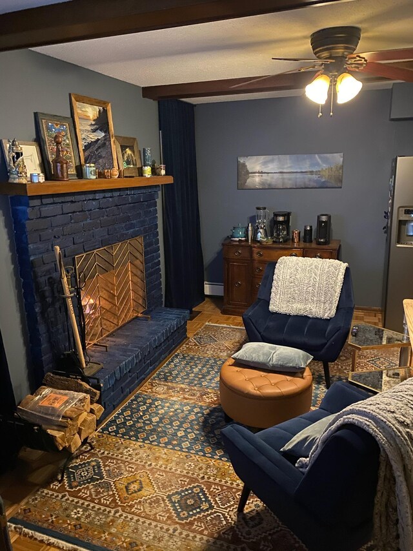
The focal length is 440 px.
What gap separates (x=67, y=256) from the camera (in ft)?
10.5

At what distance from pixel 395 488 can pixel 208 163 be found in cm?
469

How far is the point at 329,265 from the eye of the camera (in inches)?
151

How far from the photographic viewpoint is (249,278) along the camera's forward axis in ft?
16.7

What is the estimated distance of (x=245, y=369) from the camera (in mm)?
2934

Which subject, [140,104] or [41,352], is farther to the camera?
[140,104]

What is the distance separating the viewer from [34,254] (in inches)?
113

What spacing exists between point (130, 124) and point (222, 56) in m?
1.35

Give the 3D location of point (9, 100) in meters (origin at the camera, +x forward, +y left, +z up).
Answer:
(2.74, 1.23, 1.09)

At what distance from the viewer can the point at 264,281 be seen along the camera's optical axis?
4.07 metres

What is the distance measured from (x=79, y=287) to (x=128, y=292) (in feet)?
3.56

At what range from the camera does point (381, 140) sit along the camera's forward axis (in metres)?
4.87

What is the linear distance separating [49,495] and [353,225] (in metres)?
4.20

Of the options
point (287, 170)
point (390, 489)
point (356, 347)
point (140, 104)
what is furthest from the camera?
point (287, 170)

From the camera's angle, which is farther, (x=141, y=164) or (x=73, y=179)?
(x=141, y=164)

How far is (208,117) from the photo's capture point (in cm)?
546

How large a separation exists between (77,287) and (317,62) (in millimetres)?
2064

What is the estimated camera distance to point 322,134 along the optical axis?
5078 mm

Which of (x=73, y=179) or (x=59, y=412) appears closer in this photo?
(x=59, y=412)

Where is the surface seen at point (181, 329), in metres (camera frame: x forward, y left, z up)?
(4.38, 0.26, -0.54)

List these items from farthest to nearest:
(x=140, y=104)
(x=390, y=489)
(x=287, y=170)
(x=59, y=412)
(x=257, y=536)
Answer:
(x=287, y=170)
(x=140, y=104)
(x=59, y=412)
(x=257, y=536)
(x=390, y=489)

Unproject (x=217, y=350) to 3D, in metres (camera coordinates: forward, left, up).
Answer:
(4.21, -0.10, -0.72)

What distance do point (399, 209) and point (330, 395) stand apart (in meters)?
2.62
